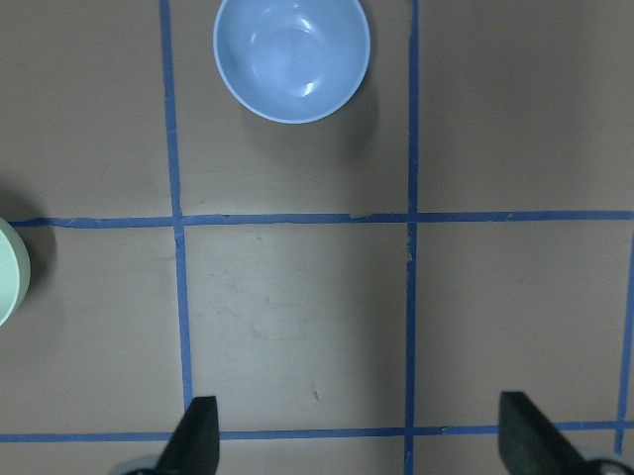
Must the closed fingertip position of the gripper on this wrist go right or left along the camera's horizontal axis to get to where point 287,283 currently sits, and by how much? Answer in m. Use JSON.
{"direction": "left", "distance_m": 0.046}

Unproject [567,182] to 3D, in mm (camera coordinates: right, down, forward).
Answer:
(257, -59, 476)

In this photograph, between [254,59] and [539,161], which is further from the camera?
[539,161]

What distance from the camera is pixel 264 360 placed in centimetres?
49.5

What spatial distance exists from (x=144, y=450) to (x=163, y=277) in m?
0.198

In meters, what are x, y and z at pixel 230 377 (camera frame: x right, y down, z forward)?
(-0.097, 0.150, 0.497)

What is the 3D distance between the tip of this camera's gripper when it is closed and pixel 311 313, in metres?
0.330

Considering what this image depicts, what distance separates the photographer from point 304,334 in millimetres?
492

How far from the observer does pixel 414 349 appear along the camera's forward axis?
0.498 m

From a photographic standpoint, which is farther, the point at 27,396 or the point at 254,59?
the point at 27,396

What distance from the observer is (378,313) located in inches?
19.33

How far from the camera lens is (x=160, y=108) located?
0.454 metres

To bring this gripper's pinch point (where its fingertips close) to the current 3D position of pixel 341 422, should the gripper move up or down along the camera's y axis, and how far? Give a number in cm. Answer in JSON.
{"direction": "down", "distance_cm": 14.5}

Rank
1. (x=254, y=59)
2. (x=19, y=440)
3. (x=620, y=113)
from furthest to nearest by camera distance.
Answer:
(x=19, y=440) > (x=620, y=113) > (x=254, y=59)

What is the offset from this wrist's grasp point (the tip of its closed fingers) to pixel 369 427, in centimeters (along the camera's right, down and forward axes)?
(4.2, 15.1, 35.0)

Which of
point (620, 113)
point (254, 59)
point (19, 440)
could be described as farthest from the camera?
point (19, 440)

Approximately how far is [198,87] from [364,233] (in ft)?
0.722

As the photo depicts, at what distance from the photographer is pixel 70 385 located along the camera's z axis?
49.3 centimetres

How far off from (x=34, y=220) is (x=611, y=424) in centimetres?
66.5

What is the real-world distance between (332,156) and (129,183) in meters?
0.207

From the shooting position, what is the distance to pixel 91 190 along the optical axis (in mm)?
464

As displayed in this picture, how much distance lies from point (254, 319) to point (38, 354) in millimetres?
233

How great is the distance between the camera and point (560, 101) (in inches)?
18.25

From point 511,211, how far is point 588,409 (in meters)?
0.246

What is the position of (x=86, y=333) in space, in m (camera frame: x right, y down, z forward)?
(-0.246, 0.100, 0.485)

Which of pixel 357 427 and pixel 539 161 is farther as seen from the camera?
pixel 357 427

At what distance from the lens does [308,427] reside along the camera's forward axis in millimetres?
508
